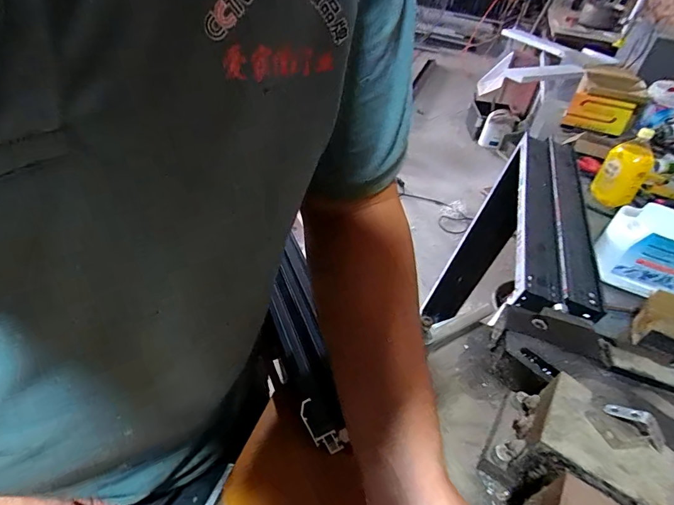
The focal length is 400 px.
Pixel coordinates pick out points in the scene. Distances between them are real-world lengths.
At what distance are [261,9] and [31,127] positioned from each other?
0.100 m

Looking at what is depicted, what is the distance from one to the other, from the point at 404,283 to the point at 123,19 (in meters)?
0.256

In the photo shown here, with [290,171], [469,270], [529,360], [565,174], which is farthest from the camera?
[469,270]

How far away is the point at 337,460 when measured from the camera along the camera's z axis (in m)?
0.374

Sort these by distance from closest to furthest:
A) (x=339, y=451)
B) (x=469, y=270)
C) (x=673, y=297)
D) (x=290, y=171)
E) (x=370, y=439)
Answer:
(x=290, y=171)
(x=370, y=439)
(x=339, y=451)
(x=673, y=297)
(x=469, y=270)

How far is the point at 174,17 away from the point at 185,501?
0.503m

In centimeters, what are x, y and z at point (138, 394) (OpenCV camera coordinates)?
(-12.0, 8.6, 23.8)

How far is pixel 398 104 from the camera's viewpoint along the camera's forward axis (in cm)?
30.1

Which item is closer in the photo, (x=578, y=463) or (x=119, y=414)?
(x=119, y=414)

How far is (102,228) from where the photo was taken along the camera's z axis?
0.172 meters

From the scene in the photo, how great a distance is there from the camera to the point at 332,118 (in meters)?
0.235

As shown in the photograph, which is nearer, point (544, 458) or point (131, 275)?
point (131, 275)

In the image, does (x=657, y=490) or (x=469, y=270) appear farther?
(x=469, y=270)

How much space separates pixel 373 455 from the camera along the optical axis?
0.289 meters

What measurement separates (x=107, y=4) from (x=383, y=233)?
0.243 m

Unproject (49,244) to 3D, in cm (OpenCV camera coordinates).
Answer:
(-11.6, -0.3, 16.0)

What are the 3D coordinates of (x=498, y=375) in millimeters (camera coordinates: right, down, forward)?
(190, 145, 465)

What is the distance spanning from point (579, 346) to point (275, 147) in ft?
1.443

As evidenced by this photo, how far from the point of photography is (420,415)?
286 millimetres

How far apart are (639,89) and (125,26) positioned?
2.197 metres

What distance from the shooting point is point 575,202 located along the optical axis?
0.952m

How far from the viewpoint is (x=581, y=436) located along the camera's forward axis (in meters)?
0.325

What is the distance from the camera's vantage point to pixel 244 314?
0.266 m
